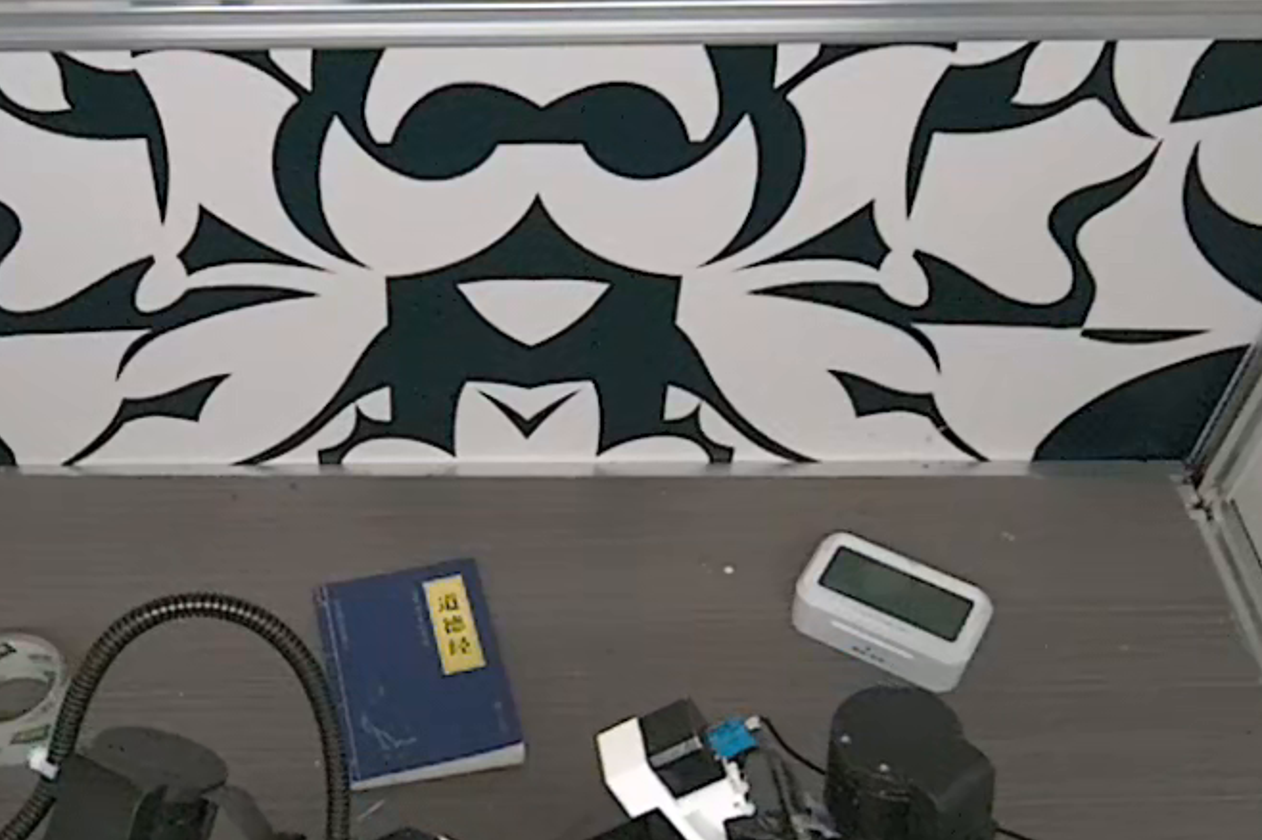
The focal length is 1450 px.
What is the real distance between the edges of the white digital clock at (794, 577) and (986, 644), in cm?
14.6
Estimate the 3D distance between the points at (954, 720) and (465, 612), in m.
0.532
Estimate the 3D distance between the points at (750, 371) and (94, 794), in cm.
78.6
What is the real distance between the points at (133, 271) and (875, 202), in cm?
56.6
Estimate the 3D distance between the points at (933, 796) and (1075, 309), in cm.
69.8
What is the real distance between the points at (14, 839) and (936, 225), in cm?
84.0
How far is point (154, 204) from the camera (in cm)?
107.4
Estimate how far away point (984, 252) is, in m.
1.124
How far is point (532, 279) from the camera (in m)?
1.127
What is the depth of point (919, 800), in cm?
61.9
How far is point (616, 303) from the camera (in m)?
1.144
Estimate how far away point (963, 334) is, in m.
1.183
